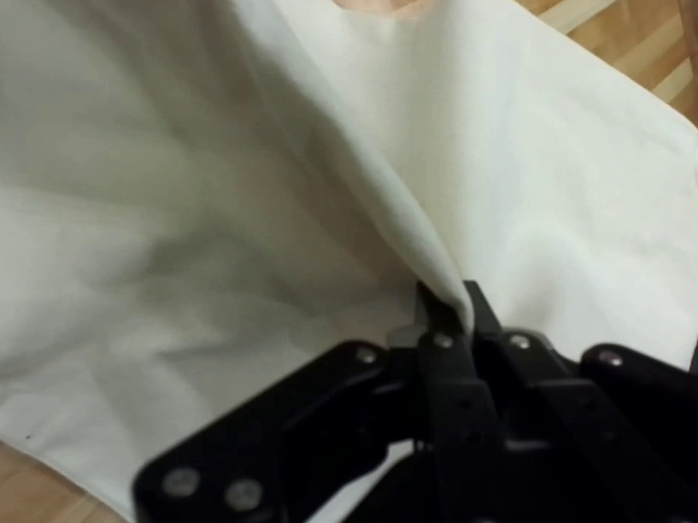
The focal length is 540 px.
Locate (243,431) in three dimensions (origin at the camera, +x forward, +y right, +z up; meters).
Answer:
(0.094, -0.018, -0.030)

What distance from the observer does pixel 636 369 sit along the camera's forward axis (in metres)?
0.114

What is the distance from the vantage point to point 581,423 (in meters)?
0.091

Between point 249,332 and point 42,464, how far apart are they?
0.107 m

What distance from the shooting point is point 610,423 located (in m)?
0.091

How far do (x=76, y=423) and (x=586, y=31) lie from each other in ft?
1.634

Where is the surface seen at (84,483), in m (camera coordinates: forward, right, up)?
(0.241, -0.118, -0.099)

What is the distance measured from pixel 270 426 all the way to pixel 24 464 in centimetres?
19.7

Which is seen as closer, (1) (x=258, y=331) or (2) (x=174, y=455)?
(2) (x=174, y=455)

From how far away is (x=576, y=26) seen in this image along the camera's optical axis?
47.3cm

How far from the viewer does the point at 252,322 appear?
24.4 cm

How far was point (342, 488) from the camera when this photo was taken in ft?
0.366

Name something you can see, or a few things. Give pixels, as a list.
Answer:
- cream cloth [179,217]

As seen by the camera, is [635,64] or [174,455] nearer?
[174,455]

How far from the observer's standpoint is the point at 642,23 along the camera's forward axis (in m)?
0.545

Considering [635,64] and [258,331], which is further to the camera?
[635,64]

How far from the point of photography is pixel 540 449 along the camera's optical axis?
3.72 inches

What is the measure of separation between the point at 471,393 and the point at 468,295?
56mm
